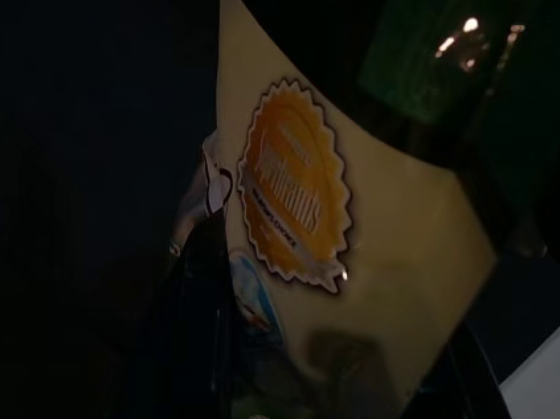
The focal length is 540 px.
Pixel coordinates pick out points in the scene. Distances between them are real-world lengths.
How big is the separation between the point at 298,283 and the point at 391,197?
0.59 inches

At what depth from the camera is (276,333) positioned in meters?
0.069

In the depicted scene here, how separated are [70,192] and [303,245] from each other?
0.455 m

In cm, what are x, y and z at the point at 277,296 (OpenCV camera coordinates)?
(0.0, 1.1, 6.8)

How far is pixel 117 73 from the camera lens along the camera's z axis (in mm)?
456

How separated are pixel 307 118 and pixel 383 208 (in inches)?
0.55

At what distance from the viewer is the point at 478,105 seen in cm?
5.5

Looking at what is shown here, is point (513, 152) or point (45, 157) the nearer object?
point (513, 152)

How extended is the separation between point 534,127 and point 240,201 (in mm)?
36

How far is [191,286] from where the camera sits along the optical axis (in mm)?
74

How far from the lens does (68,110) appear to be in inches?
17.94

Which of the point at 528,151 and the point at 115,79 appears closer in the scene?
the point at 528,151

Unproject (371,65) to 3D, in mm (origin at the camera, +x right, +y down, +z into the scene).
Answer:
(10, -16, 60)

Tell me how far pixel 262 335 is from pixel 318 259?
0.014 metres

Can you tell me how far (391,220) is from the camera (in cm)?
6.3

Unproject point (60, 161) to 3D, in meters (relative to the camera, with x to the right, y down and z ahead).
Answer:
(-0.195, -0.042, 0.468)

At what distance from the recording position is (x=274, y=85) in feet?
0.212

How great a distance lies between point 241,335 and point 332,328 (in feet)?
0.047

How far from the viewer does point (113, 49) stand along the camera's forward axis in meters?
0.452

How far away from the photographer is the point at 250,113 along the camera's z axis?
0.068 metres

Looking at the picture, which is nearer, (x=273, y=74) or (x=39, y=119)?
(x=273, y=74)
